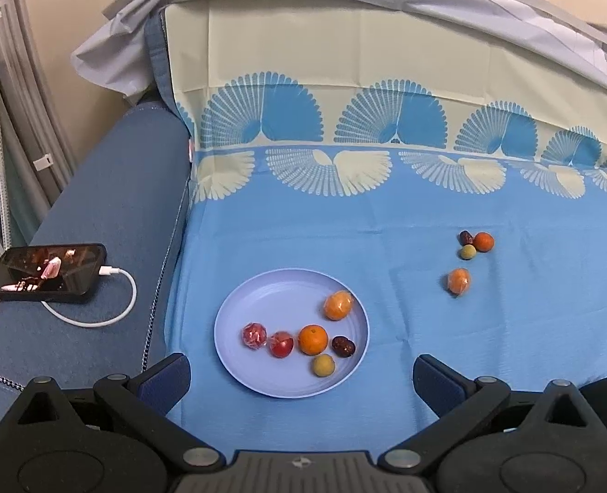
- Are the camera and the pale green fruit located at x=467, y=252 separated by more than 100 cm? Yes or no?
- No
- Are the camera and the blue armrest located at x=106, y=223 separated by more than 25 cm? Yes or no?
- Yes
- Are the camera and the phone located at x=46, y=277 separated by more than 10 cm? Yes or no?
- Yes
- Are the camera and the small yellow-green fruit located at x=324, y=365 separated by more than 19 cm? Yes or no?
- Yes
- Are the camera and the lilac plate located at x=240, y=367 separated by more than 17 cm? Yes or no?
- Yes
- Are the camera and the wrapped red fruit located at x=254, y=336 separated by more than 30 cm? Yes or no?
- Yes
